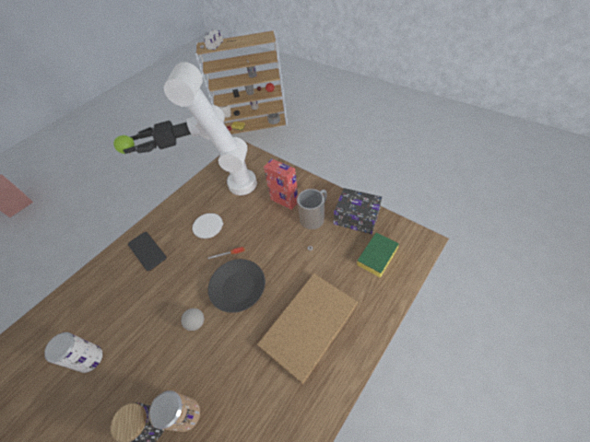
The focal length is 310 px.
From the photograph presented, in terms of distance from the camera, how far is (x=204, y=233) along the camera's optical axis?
3.347 feet

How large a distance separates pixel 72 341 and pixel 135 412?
9.36 inches

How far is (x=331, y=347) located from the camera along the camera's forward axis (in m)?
0.782

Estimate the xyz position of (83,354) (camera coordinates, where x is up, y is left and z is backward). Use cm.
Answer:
(-32.1, 50.6, -75.0)

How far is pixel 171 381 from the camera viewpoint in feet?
2.515

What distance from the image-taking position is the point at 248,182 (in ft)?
3.594

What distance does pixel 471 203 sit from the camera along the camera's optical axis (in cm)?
208.2

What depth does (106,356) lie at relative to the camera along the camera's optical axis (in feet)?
2.676

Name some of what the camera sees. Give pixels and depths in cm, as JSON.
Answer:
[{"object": "ball", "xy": [192, 319], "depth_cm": 80.0}, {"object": "box", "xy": [281, 183], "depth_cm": 96.9}, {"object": "can", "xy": [173, 412], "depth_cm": 62.0}, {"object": "jar", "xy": [134, 424], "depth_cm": 62.3}]

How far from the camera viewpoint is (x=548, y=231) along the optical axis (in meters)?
1.908

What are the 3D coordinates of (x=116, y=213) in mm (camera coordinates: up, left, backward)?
(57, 1309, -2299)

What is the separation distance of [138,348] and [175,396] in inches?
9.87

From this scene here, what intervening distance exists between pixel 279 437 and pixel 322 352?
0.198 m

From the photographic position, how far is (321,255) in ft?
3.082

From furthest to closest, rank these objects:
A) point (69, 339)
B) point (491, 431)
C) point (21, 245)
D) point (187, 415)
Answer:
point (21, 245), point (491, 431), point (69, 339), point (187, 415)

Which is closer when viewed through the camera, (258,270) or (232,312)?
(232,312)

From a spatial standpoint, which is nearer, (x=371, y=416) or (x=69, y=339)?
(x=69, y=339)

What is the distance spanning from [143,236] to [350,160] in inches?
68.71
